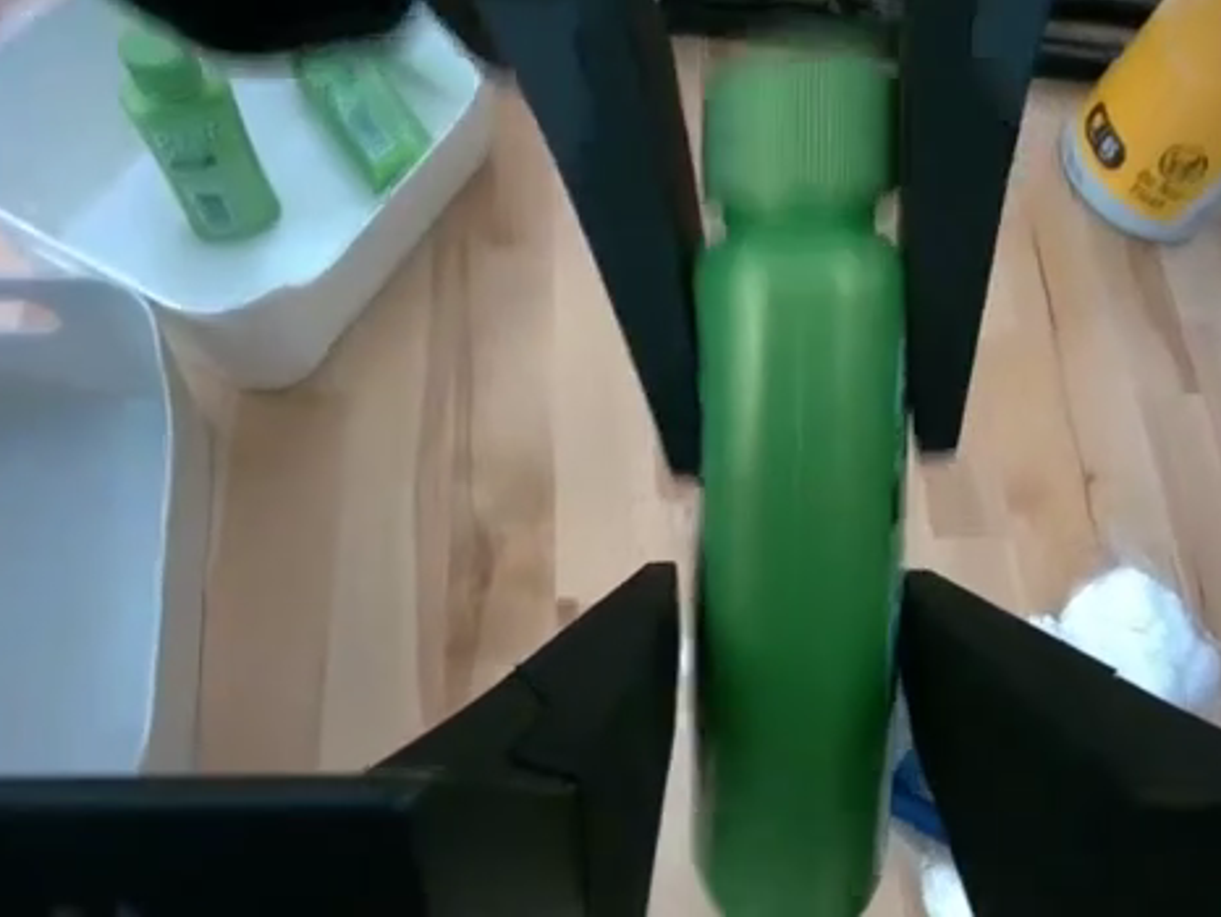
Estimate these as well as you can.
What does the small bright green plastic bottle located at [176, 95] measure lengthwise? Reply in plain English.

That's around 0.10 metres.

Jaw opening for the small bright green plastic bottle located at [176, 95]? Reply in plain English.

Just about 0.04 metres.

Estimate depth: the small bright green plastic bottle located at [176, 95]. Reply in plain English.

Depth: 0.30 metres.

